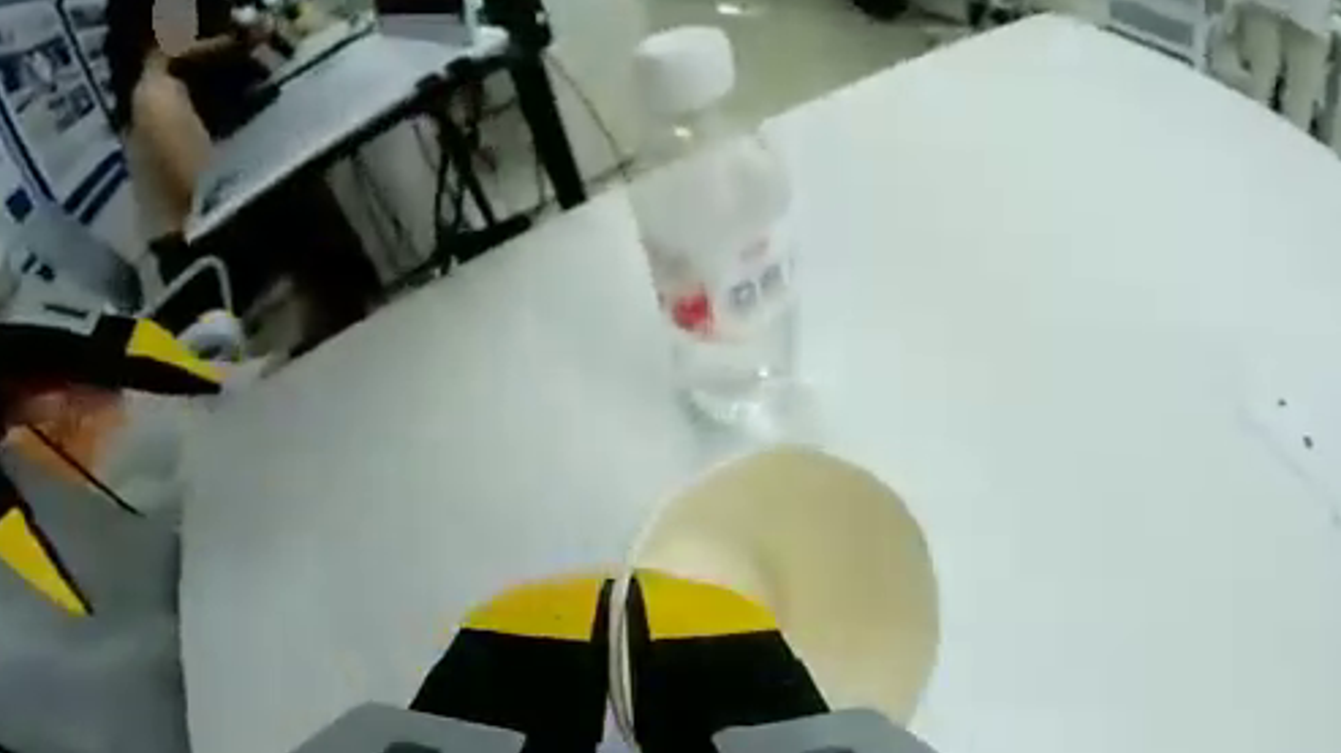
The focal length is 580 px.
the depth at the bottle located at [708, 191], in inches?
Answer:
7.4
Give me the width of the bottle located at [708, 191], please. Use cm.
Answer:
5.5
